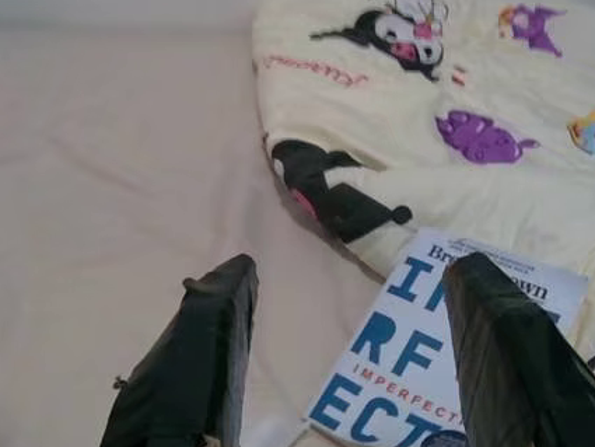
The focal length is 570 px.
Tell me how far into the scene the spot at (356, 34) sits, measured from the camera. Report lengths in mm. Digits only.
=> 853
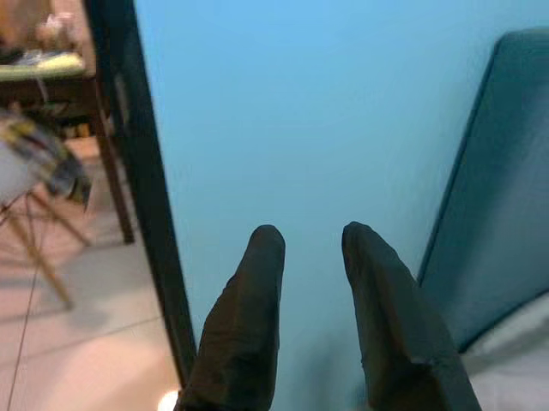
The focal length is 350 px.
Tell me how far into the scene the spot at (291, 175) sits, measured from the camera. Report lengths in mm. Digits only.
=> 366
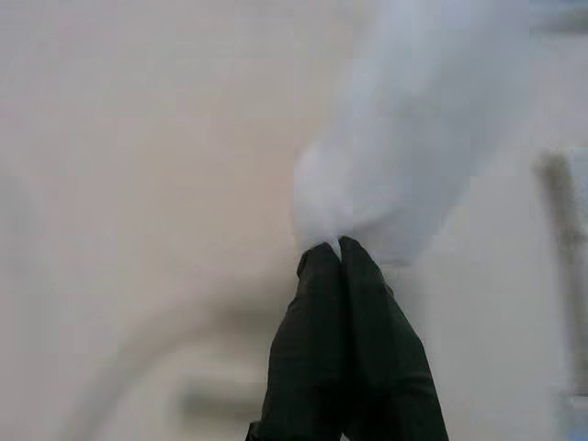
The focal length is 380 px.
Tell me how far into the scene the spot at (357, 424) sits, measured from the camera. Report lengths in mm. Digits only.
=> 63
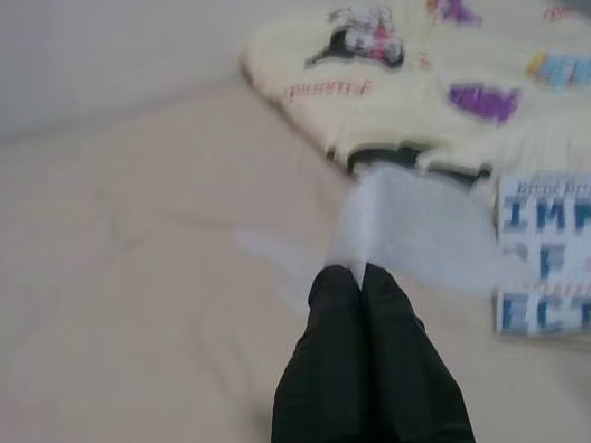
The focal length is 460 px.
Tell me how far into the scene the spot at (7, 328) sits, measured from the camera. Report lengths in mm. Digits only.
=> 520
